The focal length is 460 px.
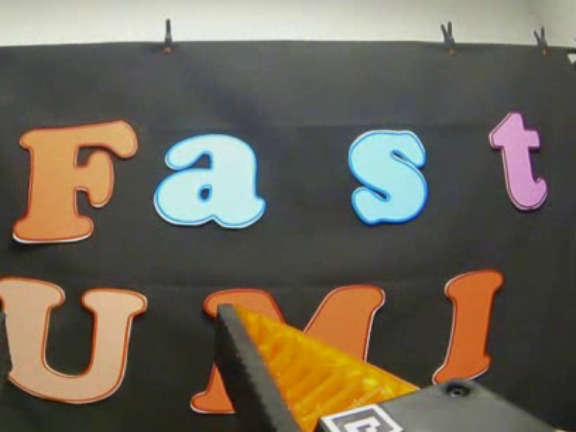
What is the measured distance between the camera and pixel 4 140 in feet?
2.608

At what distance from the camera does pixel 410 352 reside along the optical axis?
2.771 ft

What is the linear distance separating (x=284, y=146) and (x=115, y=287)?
442 millimetres

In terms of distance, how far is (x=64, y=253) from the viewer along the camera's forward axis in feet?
2.551

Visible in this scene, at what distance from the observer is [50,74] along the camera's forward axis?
33.62 inches

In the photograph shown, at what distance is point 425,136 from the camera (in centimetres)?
94.8

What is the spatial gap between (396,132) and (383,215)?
201mm

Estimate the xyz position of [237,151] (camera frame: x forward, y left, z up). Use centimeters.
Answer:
(87.2, 9.8, 14.2)

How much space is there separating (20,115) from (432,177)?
35.40 inches

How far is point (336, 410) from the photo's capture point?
9.7 cm

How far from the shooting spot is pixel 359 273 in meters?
0.854

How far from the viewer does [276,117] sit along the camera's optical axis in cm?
90.3

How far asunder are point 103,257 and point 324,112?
544 millimetres

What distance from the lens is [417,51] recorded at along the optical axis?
101.2 centimetres

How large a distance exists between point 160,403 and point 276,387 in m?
0.763

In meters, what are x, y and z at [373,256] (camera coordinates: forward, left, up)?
(0.866, -0.168, -0.092)

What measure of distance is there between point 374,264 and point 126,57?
0.731 metres

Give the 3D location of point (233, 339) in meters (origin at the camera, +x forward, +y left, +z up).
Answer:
(0.135, 0.013, -0.043)
